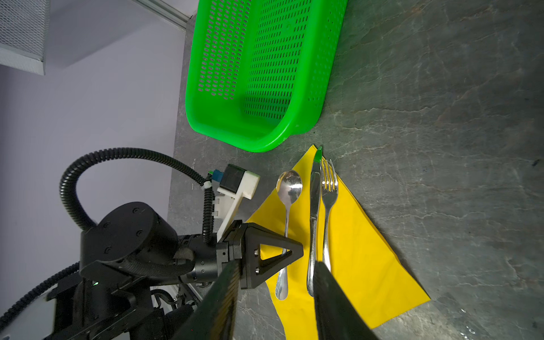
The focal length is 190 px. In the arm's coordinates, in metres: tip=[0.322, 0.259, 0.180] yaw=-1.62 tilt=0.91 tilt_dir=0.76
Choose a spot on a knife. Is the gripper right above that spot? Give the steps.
Knife: pixel (316, 170)
Where the gripper would land: (373, 224)
Offset right in the image: about -0.069 m
Offset up in the image: about 0.060 m
Image right, in the arm's axes = (cos(yaw), sin(yaw)) = (cos(-1.62), sin(-1.62)) = (-0.049, -0.999)
Image up, in the arm's axes = (-sin(yaw), cos(yaw)) = (0.999, -0.049)
Move = offset right * image right + offset up * image up = -0.069 * (-0.049, -0.999) + 0.060 * (0.999, -0.049) = (0.063, 0.066) m
Target = tip + move = (0.322, 0.259) + (0.063, 0.066) = (0.385, 0.325) m
Length of the move = sqrt(0.063^2 + 0.066^2) = 0.091 m
Lined up (within 0.02 m)? 0.091 >= 0.02, so no
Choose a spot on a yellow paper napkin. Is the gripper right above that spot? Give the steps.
Yellow paper napkin: pixel (380, 288)
Where the gripper would land: (373, 224)
Offset right in the image: about 0.003 m
Offset up in the image: about -0.063 m
Image right, in the arm's axes = (cos(yaw), sin(yaw)) = (cos(-1.62), sin(-1.62)) = (-0.049, -0.999)
Image up, in the arm's axes = (-sin(yaw), cos(yaw)) = (0.999, -0.049)
Move = offset right * image right + offset up * image up = 0.003 * (-0.049, -0.999) + (-0.063) * (0.999, -0.049) = (-0.063, 0.000) m
Target = tip + move = (0.322, 0.259) + (-0.063, 0.000) = (0.259, 0.259) m
Length of the move = sqrt((-0.063)^2 + 0.000^2) = 0.063 m
Lined up (within 0.02 m)? 0.063 >= 0.02, so no
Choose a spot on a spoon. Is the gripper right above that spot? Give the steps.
Spoon: pixel (289, 181)
Where the gripper would land: (373, 224)
Offset right in the image: about -0.101 m
Offset up in the image: about 0.046 m
Image right, in the arm's axes = (cos(yaw), sin(yaw)) = (cos(-1.62), sin(-1.62)) = (-0.049, -0.999)
Image up, in the arm's axes = (-sin(yaw), cos(yaw)) = (0.999, -0.049)
Move = offset right * image right + offset up * image up = -0.101 * (-0.049, -0.999) + 0.046 * (0.999, -0.049) = (0.051, 0.099) m
Target = tip + move = (0.322, 0.259) + (0.051, 0.099) = (0.373, 0.358) m
Length of the move = sqrt(0.051^2 + 0.099^2) = 0.111 m
Lined up (within 0.02 m)? 0.111 >= 0.02, so no
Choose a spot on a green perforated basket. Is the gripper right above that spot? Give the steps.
Green perforated basket: pixel (263, 51)
Where the gripper would land: (373, 224)
Offset right in the image: about -0.167 m
Offset up in the image: about 0.269 m
Image right, in the arm's axes = (cos(yaw), sin(yaw)) = (cos(-1.62), sin(-1.62)) = (-0.049, -0.999)
Image up, in the arm's axes = (-sin(yaw), cos(yaw)) = (0.999, -0.049)
Move = offset right * image right + offset up * image up = -0.167 * (-0.049, -0.999) + 0.269 * (0.999, -0.049) = (0.277, 0.154) m
Target = tip + move = (0.322, 0.259) + (0.277, 0.154) = (0.599, 0.413) m
Length of the move = sqrt(0.277^2 + 0.154^2) = 0.317 m
Lined up (within 0.02 m)? 0.317 >= 0.02, so no
